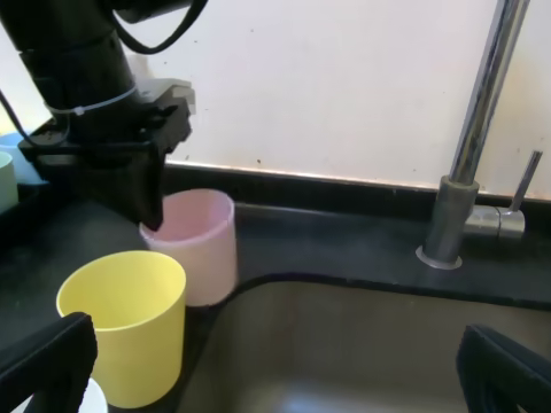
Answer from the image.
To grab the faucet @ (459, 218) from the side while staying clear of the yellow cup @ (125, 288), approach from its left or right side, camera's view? right
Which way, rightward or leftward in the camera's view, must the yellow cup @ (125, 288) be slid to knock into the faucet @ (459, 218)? rightward
